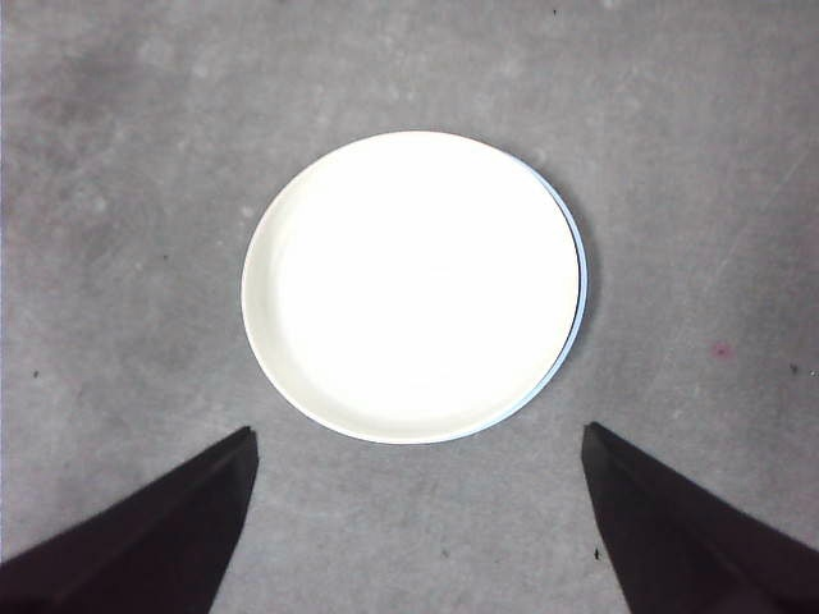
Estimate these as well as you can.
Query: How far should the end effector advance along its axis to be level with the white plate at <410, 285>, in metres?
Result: 0.250m
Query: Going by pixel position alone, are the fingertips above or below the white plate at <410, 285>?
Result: below
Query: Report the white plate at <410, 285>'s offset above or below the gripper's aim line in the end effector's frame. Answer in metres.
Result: down by 0.052m
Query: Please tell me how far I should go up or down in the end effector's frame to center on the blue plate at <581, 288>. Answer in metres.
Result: down by 0.041m
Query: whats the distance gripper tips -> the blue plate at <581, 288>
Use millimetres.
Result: 237mm
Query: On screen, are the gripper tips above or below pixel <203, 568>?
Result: above
